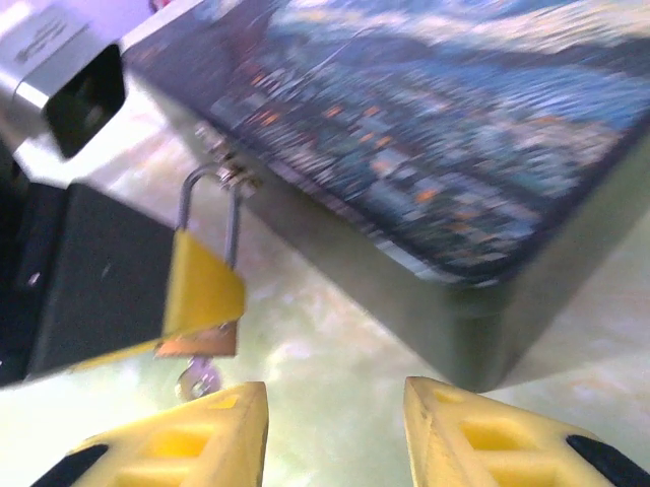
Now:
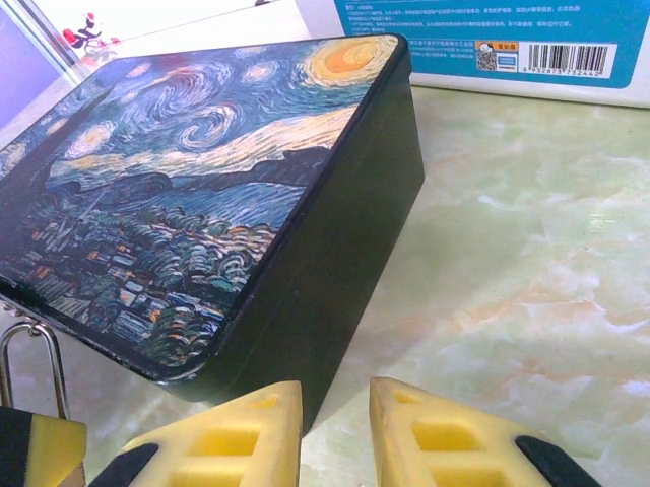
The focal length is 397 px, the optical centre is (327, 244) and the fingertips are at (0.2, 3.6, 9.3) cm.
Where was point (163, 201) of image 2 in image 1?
[425, 69]
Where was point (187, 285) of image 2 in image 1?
[470, 172]
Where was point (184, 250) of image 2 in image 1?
[463, 129]
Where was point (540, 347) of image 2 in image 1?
out of view
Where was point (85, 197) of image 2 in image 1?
[317, 50]
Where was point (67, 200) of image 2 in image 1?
[294, 50]
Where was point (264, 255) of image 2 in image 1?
[604, 157]
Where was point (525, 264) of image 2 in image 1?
out of view
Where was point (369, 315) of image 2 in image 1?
[597, 278]
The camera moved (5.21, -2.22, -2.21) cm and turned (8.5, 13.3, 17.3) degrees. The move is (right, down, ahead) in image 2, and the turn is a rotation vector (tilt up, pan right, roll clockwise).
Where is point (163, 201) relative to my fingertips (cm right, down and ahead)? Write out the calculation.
In image 1: (425, 69)
Lens distortion: small
Corrected for the turn = (425, 69) rotated by (-8.5, -13.3, -17.3) degrees = (286, 131)
Shift in x = 286 - 163 = 123 px
Pixels from centre = 286 - 327 = -41 px
Depth = (focal length * move right - pixels from centre * move ahead) / shift = (397 * 5.21 - (-41) * (-2.21)) / 123 = (2068.37 - 90.61) / 123 = 1977.76 / 123 = 16.1 cm
Right of the camera = (x - centre x) * depth / focal length = (163 - 327) * 16.1 / 397 = -6.7 cm
Down from the camera = (y - centre y) * depth / focal length = (201 - 244) * 16.1 / 397 = -1.7 cm
Offset = (right, down, depth) - fingertips = (-6.7, -1.7, 16.1) - (0.2, 3.6, 9.3) = (-6.9, -5.3, 6.8) cm
Would the fingertips close on that exact spot? no
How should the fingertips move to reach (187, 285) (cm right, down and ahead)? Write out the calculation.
In image 1: (470, 172)
Lens distortion: small
Corrected for the turn = (470, 172) rotated by (-8.5, -13.3, -17.3) degrees = (355, 210)
Shift in x = 355 - 187 = 168 px
Pixels from centre = 355 - 327 = 28 px
Depth = (focal length * move right - pixels from centre * move ahead) / shift = (397 * 5.21 - 28 * (-2.21)) / 168 = (2068.37 - (-61.88)) / 168 = 2130.25 / 168 = 12.7 cm
Right of the camera = (x - centre x) * depth / focal length = (187 - 327) * 12.7 / 397 = -4.5 cm
Down from the camera = (y - centre y) * depth / focal length = (285 - 244) * 12.7 / 397 = 1.3 cm
Offset = (right, down, depth) - fingertips = (-4.5, 1.3, 12.7) - (0.2, 3.6, 9.3) = (-4.7, -2.3, 3.4) cm
Would the fingertips close on that exact spot? no
